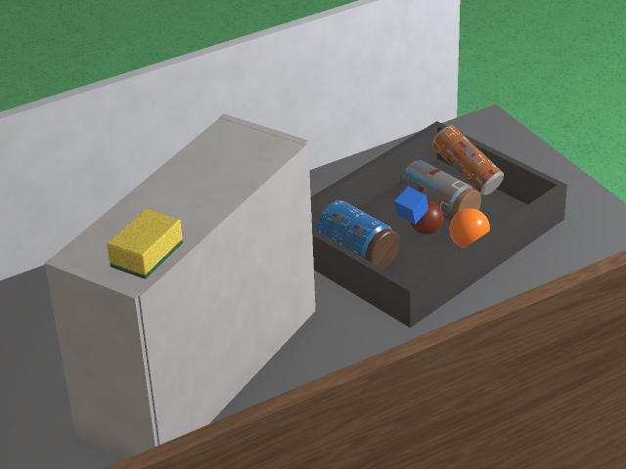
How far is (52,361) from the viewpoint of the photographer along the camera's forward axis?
2.381m

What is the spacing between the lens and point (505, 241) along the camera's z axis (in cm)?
251.8

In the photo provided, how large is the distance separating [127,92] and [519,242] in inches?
29.16

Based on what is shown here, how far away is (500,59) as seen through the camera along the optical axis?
448.1 cm

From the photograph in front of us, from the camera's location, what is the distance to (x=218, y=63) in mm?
2733

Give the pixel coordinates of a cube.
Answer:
(411, 205)

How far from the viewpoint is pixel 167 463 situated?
142.7cm

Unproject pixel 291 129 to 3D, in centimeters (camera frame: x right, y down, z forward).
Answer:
(-4.1, -20.4, 290.6)

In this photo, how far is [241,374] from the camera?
90.45 inches

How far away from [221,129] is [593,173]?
1.913 m

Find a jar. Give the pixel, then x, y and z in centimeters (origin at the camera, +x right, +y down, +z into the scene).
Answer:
(359, 233), at (7.8, -0.2, 250.1)

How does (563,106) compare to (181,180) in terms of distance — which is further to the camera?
(563,106)

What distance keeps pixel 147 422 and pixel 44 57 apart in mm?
2658

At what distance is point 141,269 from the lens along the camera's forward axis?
200.0 cm

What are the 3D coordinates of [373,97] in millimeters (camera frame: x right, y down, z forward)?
(119, -272, 2970)

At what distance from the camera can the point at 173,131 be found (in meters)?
2.762

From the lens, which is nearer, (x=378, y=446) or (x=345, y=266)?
(x=378, y=446)

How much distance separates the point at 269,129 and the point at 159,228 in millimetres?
332

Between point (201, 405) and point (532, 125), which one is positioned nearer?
point (201, 405)
